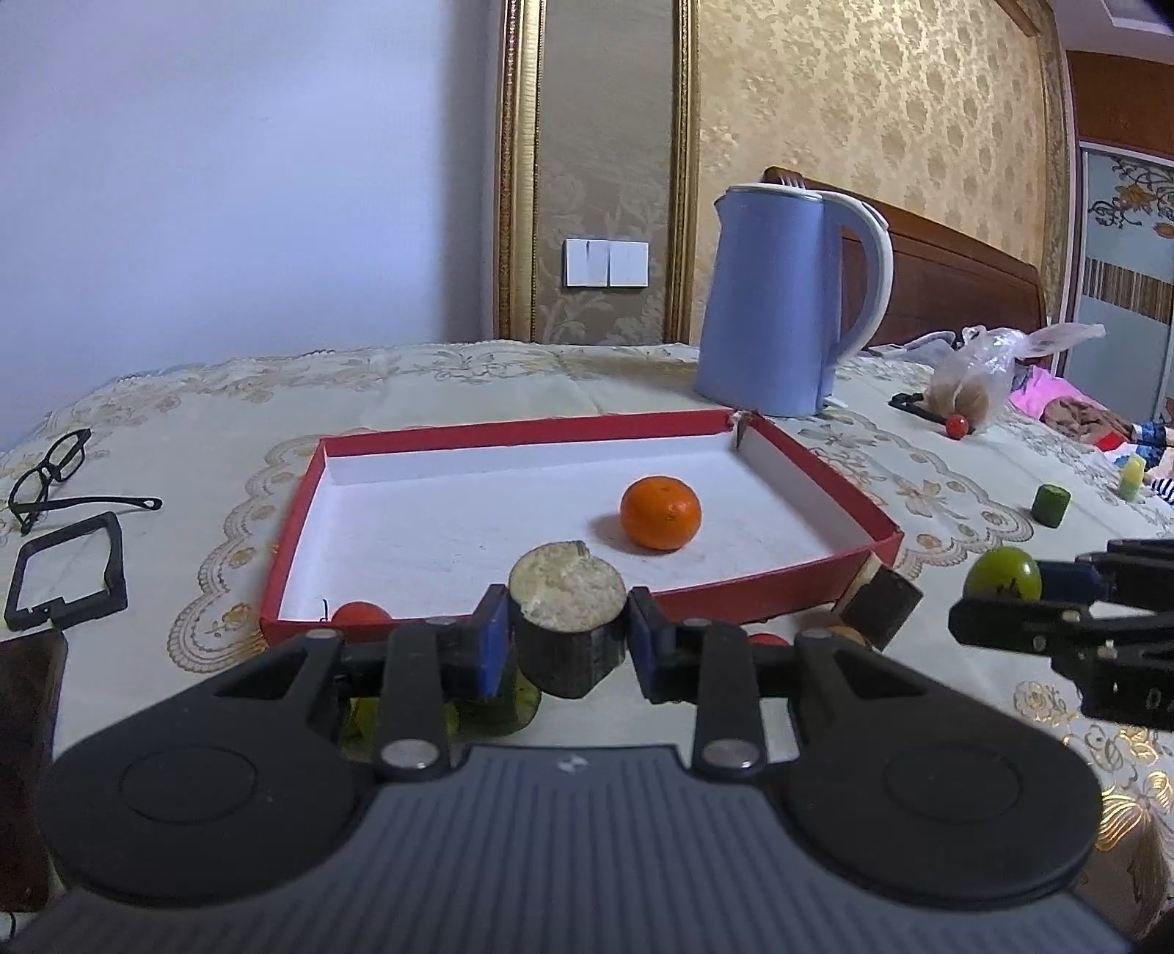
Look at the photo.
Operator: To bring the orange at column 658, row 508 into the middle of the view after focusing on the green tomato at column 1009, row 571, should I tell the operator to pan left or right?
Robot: Left
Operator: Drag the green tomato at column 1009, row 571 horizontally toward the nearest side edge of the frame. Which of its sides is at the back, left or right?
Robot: Left
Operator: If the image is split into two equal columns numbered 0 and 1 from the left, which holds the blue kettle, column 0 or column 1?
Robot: Column 1
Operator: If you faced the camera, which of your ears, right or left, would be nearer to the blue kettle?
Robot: Left
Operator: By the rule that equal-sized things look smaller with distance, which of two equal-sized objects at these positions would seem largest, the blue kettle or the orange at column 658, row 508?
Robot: The orange
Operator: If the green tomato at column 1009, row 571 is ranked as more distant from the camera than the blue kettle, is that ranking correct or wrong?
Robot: Wrong
